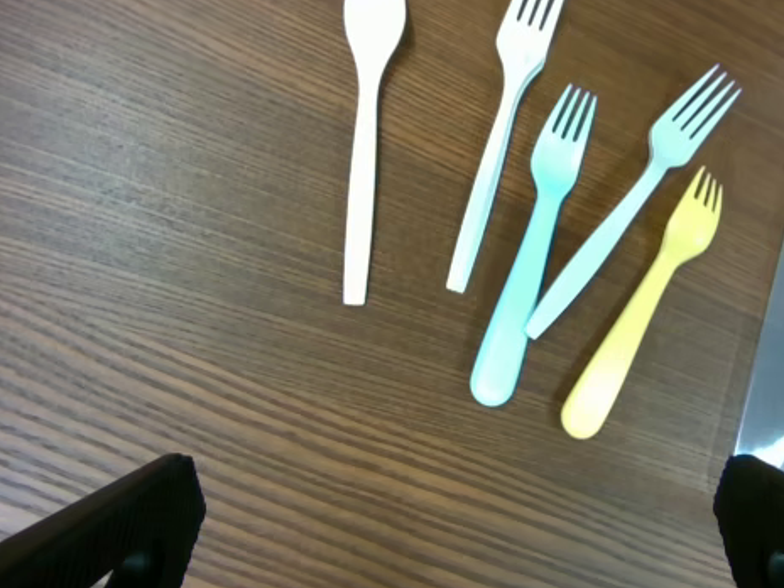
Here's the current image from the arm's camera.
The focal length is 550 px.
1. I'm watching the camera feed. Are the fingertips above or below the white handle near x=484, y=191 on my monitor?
Below
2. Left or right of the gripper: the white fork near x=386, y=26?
Left
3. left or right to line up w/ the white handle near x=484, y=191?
Right
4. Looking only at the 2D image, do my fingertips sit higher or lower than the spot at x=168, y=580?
Higher
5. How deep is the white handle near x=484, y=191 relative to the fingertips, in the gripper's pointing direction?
18.6 cm
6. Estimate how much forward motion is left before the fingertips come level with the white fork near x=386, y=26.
20.4 cm
